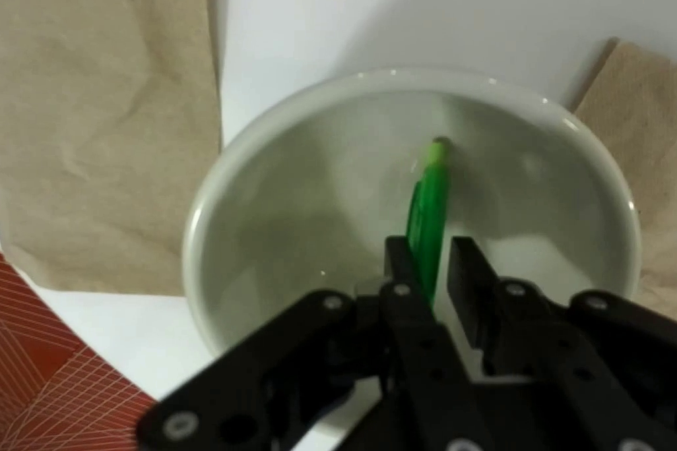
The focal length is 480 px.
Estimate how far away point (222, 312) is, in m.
0.15
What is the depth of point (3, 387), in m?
0.66
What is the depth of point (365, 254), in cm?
19.9
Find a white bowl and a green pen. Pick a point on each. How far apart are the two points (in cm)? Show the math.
White bowl: at (299, 207), depth ~ 17.6 cm
Green pen: at (429, 204), depth ~ 16.2 cm
Offset across the image ~ 4.4 cm
Depth offset = 17.6 - 16.2 = 1.4 cm
Distance = sqrt(offset across the image**2 + depth offset**2) = sqrt(4.4**2 + 1.4**2) = 4.6 cm
